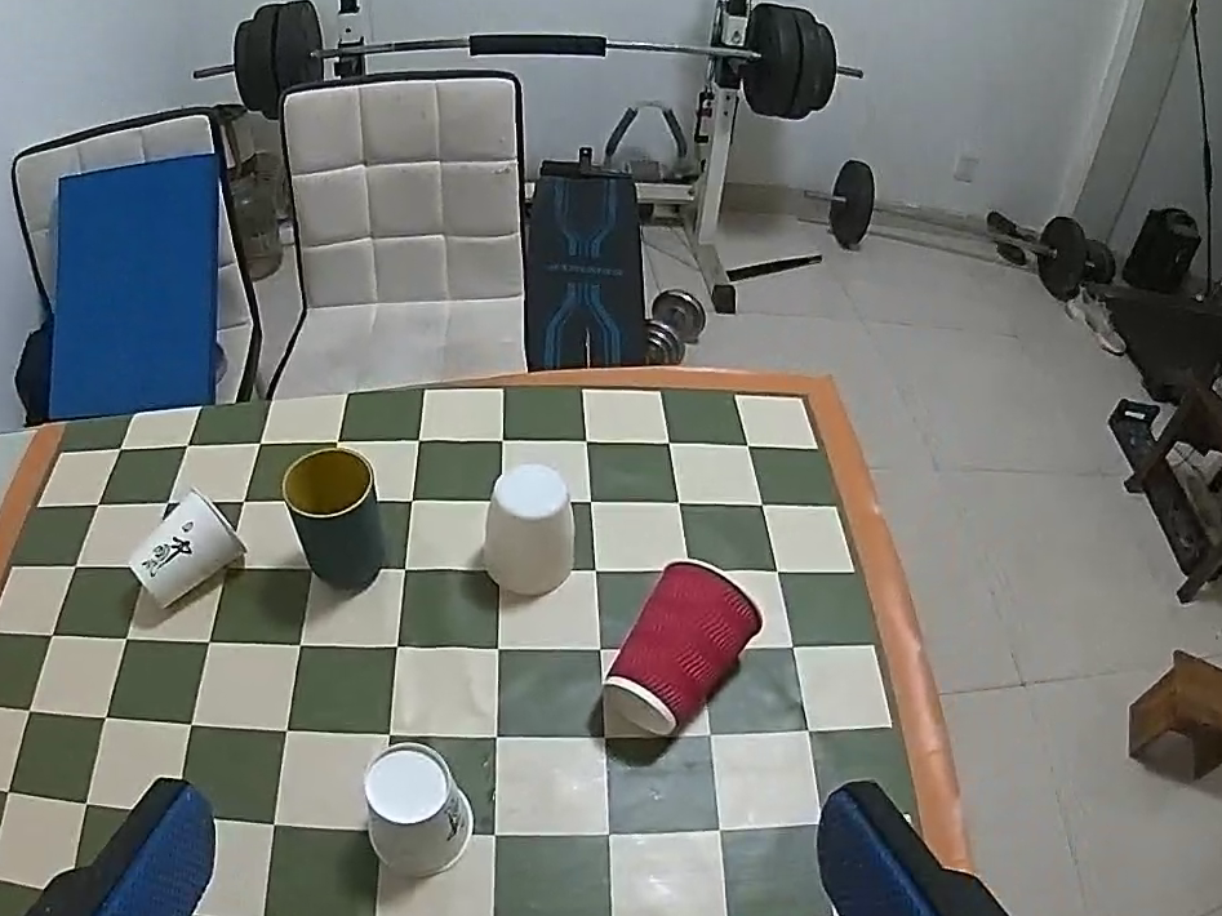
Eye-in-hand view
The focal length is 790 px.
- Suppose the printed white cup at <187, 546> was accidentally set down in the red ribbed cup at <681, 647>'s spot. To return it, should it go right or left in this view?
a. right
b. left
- b. left
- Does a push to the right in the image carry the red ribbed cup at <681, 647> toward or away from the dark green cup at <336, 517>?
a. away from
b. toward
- a. away from
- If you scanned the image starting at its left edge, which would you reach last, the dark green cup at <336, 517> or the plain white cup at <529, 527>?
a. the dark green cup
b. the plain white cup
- b. the plain white cup
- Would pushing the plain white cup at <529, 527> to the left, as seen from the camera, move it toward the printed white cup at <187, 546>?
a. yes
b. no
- a. yes
